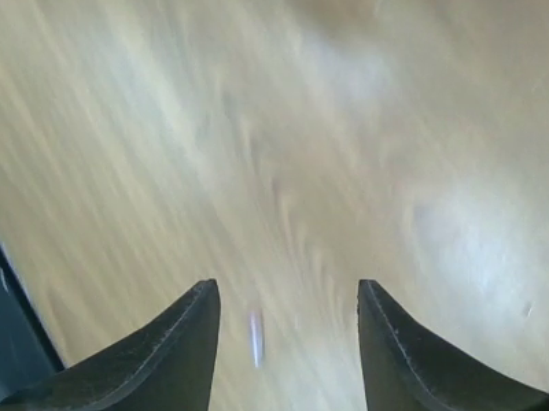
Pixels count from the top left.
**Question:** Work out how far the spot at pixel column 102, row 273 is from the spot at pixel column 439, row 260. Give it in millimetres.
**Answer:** The distance is about 217 mm.

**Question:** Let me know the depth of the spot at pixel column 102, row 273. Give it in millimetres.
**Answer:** That's 360 mm.

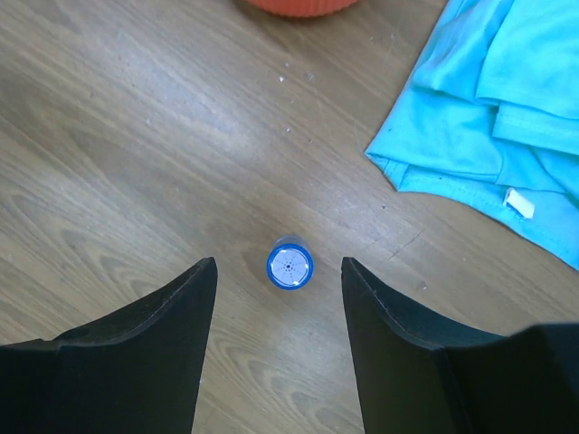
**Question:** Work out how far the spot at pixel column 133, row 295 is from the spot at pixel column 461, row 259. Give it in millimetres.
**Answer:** The distance is about 252 mm.

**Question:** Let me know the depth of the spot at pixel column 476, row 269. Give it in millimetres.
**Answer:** That's 269 mm.

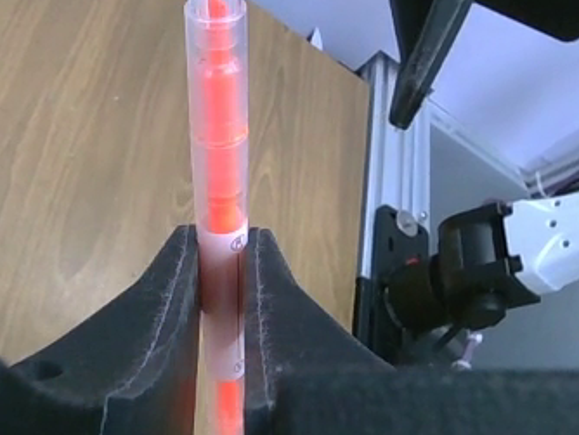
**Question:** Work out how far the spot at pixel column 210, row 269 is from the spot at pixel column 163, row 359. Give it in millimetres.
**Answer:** The distance is about 37 mm.

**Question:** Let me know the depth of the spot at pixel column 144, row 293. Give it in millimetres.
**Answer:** That's 102 mm.

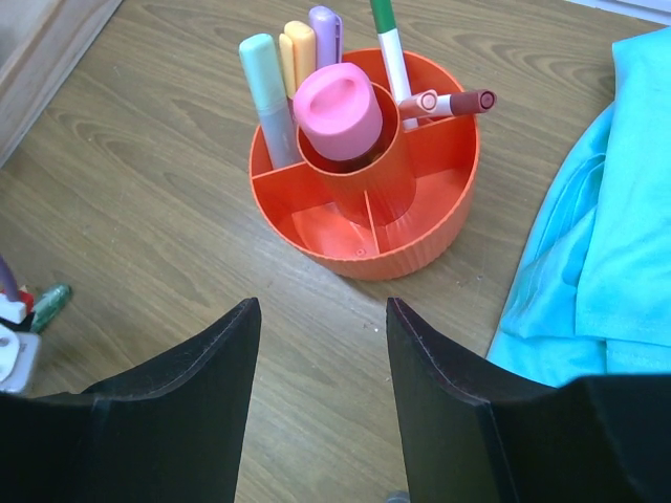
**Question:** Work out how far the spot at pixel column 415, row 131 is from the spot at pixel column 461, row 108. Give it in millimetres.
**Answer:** The distance is about 32 mm.

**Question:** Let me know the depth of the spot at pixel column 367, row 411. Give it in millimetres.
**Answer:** That's 310 mm.

